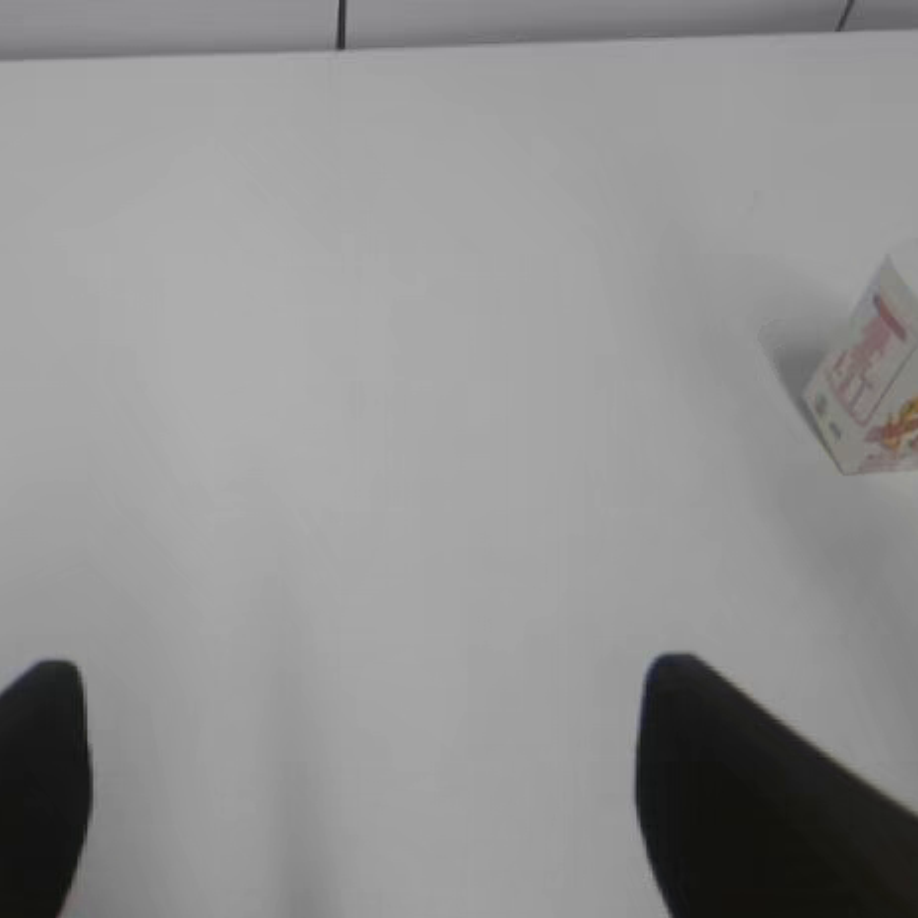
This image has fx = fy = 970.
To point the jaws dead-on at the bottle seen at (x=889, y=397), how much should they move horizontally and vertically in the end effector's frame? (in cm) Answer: right 23.4; down 6.0
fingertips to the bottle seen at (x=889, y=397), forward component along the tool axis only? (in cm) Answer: 31.0
